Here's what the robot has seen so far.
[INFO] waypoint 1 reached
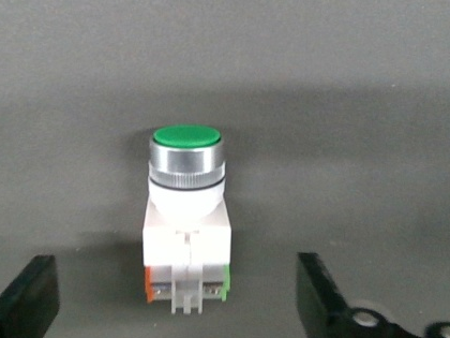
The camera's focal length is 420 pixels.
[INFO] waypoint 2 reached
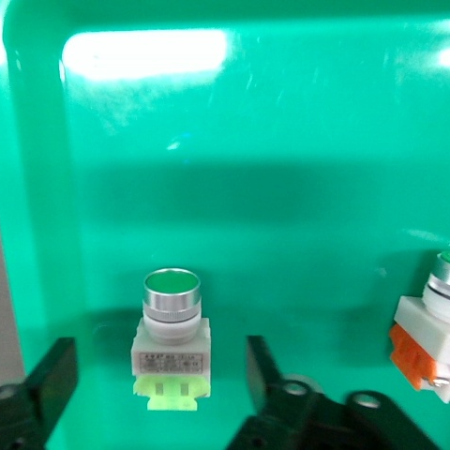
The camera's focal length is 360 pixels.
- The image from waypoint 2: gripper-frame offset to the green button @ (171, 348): right 0.4 cm, up 0.7 cm and forward 0.3 cm
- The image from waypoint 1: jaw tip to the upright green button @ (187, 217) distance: 3.7 cm
